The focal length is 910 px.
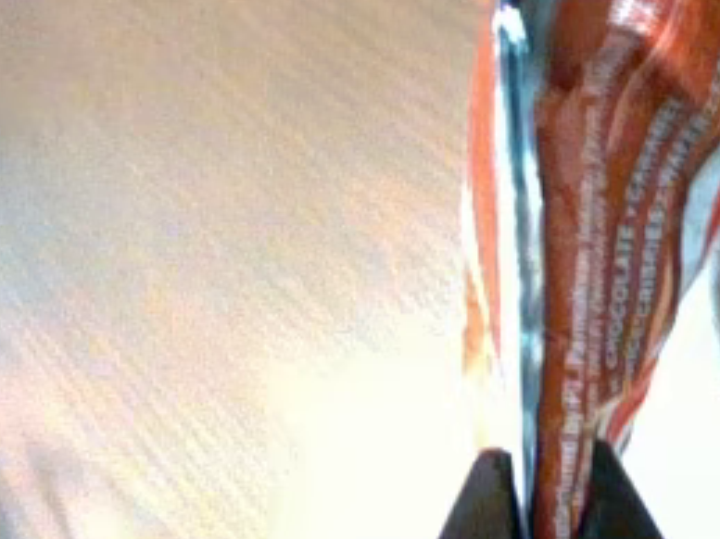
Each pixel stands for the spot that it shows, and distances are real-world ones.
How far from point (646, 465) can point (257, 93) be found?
10.6cm

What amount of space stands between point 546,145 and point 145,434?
0.22 metres

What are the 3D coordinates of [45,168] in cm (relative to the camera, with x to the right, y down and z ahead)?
(-8.6, -2.9, 27.1)

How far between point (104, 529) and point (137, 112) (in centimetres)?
14.3

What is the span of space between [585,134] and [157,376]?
20.0cm

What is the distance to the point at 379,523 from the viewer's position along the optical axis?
0.649 ft

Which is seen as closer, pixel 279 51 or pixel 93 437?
pixel 279 51

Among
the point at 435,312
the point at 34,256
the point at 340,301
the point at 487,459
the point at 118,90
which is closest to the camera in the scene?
the point at 487,459

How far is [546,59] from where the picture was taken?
0.230 ft

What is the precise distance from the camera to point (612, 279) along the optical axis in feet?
0.23

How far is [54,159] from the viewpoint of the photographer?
26.5cm

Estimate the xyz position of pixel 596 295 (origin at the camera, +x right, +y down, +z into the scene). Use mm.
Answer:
(19, 2, 72)

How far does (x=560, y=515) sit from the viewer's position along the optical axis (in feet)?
0.24

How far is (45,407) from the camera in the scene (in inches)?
12.36

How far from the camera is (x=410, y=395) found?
0.586 feet

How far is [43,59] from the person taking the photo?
10.06 inches

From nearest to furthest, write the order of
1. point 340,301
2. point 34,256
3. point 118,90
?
point 340,301
point 118,90
point 34,256

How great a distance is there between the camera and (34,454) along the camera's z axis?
1.089 feet

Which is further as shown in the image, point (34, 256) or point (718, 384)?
point (34, 256)

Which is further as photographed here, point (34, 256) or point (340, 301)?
point (34, 256)

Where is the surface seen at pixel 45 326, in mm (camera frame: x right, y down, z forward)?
(-93, 16, 298)

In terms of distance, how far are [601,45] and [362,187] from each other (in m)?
0.11
